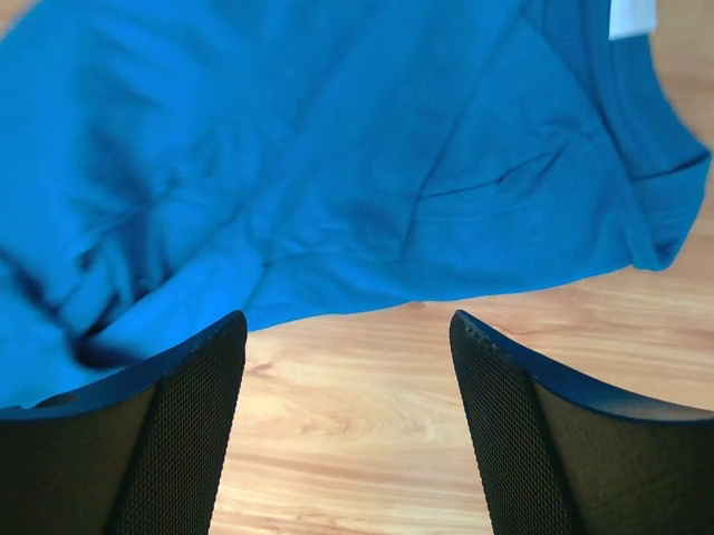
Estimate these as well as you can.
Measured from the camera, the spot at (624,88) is 7.5 inches away.
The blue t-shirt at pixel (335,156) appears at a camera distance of 8.5 inches.
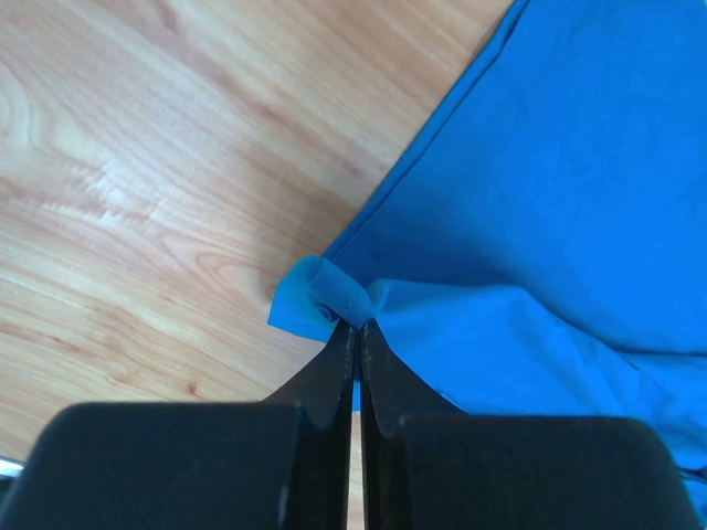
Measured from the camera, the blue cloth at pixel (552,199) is 10.6 inches away.
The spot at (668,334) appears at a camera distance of 13.3 inches.
